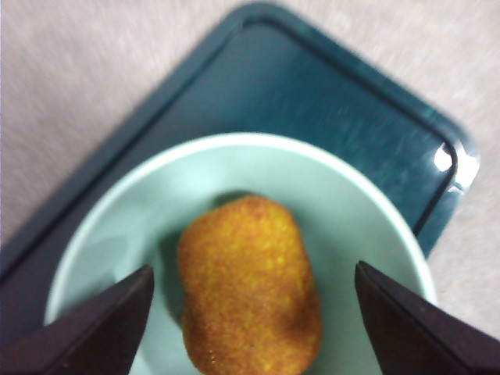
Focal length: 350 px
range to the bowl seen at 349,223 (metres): 0.15
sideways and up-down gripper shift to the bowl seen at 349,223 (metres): right by 0.04; up by 0.01
